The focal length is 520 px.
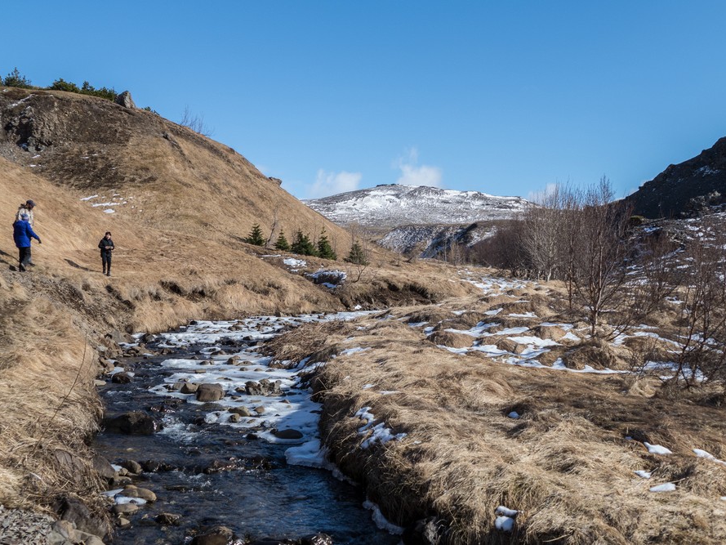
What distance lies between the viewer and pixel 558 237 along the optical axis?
180 ft

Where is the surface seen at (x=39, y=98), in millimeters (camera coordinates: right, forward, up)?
(-39006, 62654, 20975)

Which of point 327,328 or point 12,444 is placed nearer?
point 12,444

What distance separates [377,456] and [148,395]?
274 inches

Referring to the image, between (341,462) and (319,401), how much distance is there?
3564 millimetres

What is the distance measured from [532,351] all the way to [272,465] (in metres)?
8.62

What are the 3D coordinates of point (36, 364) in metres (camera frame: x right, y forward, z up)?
(-6.18, 9.82, -1.75)

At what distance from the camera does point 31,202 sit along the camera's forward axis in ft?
57.7

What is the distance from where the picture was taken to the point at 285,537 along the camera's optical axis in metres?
6.41

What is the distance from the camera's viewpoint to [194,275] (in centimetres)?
2869

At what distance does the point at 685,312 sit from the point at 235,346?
650 inches

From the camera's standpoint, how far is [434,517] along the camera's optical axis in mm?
6003

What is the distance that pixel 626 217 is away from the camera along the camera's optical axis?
16.7 meters

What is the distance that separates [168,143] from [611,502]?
69401mm

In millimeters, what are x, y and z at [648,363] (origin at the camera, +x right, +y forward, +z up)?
(7092, 12844, -2257)

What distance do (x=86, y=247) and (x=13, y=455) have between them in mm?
23852

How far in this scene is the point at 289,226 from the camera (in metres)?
67.7

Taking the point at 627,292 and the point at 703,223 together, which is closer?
the point at 703,223

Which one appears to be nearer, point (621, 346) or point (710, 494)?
point (710, 494)

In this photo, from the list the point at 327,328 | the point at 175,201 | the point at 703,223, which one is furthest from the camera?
the point at 175,201

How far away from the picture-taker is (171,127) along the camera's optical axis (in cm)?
7277

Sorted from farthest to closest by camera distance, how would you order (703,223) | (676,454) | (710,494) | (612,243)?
(612,243) → (703,223) → (676,454) → (710,494)

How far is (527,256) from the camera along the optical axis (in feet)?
223
